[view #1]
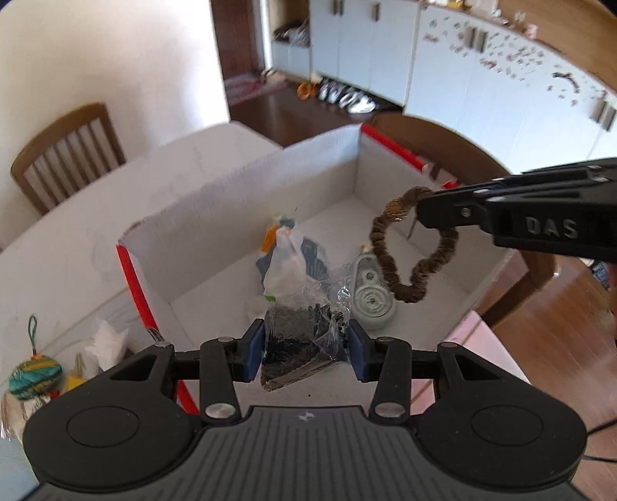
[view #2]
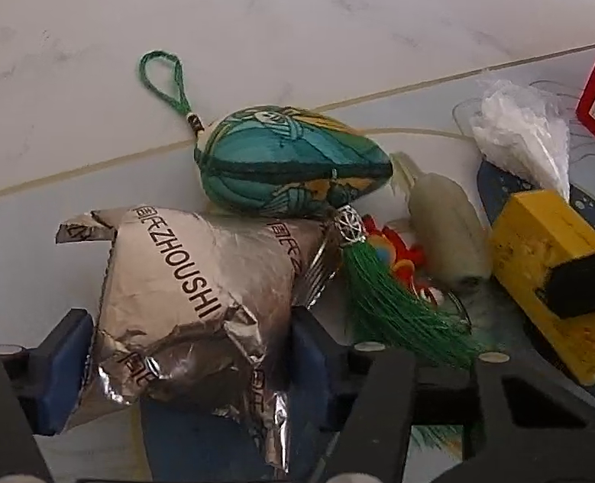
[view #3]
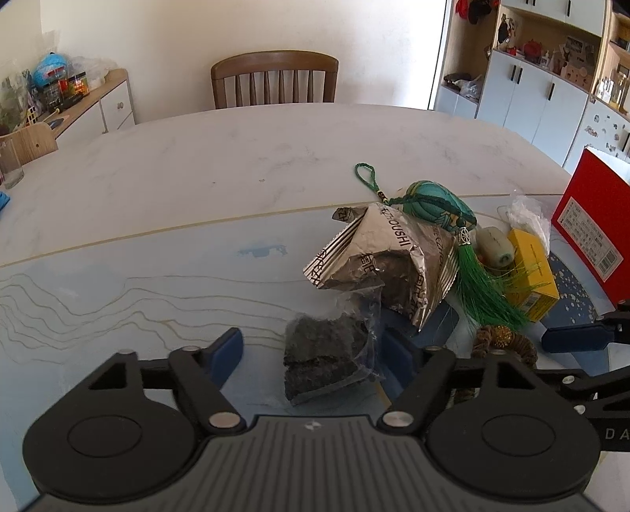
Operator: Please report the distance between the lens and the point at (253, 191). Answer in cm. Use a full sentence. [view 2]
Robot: The distance between the camera and the point at (253, 191) comes out to 18.1 centimetres.
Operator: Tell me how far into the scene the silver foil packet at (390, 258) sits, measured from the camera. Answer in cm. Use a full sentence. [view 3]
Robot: The camera depth at the silver foil packet at (390, 258) is 16.2 centimetres.
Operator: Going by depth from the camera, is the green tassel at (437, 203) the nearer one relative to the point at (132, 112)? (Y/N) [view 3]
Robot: Y.
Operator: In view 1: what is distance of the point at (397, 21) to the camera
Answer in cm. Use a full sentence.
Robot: The z-distance from the camera to the point at (397, 21) is 132.5 centimetres.
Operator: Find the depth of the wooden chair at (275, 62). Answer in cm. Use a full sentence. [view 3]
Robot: Along the camera's viewing axis, the wooden chair at (275, 62) is 87.9 centimetres out.
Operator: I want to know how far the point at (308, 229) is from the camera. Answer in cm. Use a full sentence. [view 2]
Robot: In camera coordinates, the point at (308, 229) has a depth of 18.1 centimetres.
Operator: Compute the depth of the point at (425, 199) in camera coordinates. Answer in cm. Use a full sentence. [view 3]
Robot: The distance between the lens and the point at (425, 199) is 18.7 centimetres.
